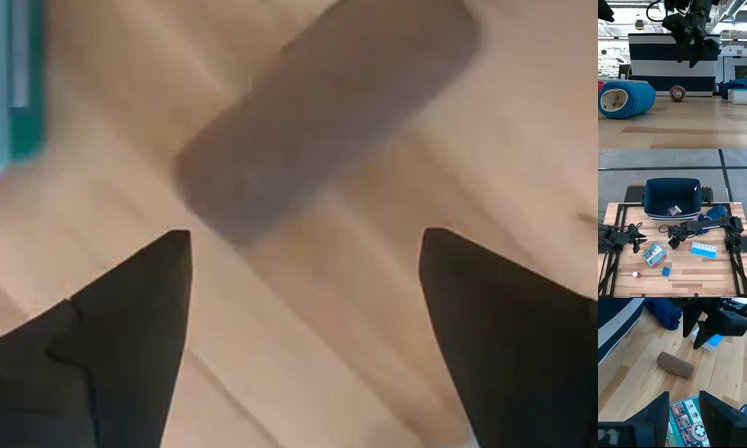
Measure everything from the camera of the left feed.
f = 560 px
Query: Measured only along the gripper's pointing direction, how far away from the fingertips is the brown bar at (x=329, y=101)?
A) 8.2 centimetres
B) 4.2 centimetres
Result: A
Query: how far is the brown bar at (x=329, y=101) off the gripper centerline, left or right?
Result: Right by 1.4 centimetres
